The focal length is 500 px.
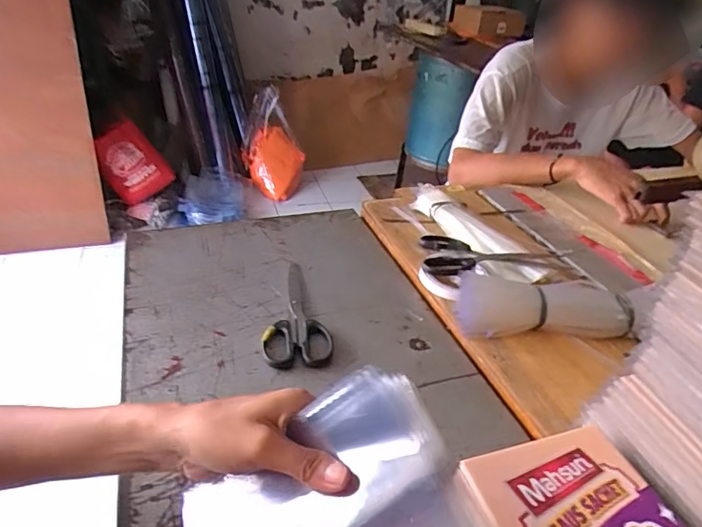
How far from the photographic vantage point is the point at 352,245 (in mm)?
734

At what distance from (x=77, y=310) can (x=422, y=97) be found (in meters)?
1.824

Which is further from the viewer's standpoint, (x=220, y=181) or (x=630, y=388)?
(x=220, y=181)

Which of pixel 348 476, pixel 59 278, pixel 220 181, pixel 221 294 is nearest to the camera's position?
pixel 348 476

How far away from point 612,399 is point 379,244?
39.1cm

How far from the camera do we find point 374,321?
23.21 inches

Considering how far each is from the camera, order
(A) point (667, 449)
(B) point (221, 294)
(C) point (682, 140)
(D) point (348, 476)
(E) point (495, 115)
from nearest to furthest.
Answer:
1. (D) point (348, 476)
2. (A) point (667, 449)
3. (B) point (221, 294)
4. (E) point (495, 115)
5. (C) point (682, 140)

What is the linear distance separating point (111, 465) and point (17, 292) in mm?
2153

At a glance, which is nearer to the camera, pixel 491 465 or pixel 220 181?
pixel 491 465

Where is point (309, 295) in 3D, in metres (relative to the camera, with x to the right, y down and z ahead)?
(-0.052, 0.040, 0.625)

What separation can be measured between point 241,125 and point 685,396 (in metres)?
2.719

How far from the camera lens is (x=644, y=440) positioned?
1.260ft

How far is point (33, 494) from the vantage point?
113.7 cm

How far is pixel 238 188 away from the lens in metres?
2.701

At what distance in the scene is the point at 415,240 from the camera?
720 millimetres

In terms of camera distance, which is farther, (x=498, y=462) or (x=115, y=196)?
(x=115, y=196)

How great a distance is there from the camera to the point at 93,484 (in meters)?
1.175

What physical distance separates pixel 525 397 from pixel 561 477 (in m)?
0.128

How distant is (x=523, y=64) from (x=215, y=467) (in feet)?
3.178

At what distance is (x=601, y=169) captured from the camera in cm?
79.3

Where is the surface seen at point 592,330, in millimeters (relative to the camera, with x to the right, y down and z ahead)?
(270, 75, 557)

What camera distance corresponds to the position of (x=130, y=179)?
7.548ft

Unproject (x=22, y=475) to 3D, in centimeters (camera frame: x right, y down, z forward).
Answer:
(-22.1, 14.3, 33.5)
